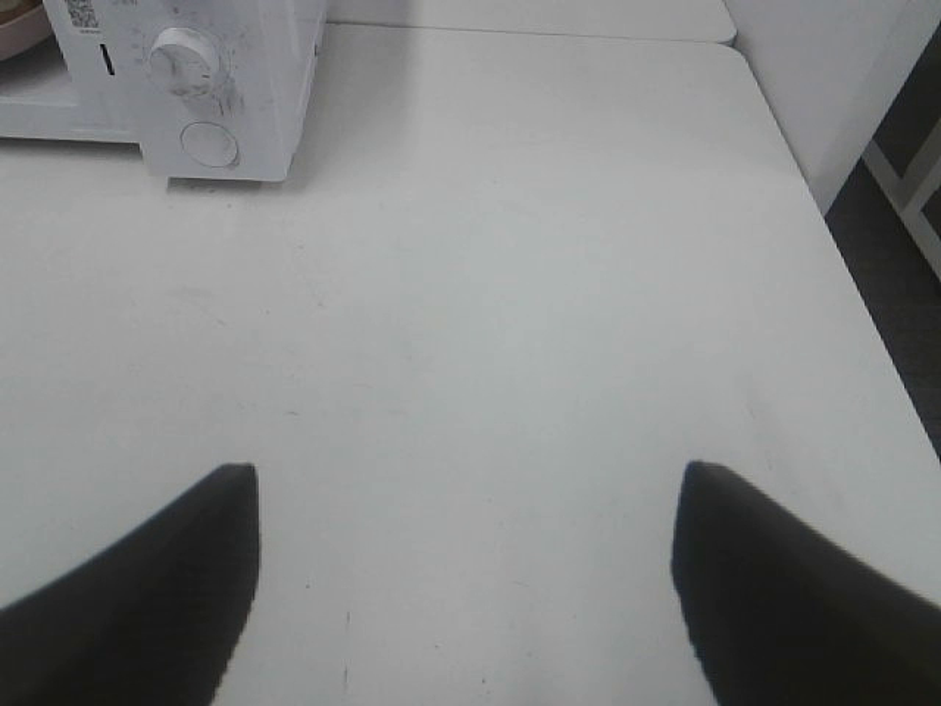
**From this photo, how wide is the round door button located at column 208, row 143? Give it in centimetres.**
3.5 cm

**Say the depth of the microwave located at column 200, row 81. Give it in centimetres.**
42.8 cm

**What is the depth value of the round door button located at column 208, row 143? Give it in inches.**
18.9 in

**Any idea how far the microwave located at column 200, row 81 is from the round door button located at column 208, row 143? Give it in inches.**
2.3 in

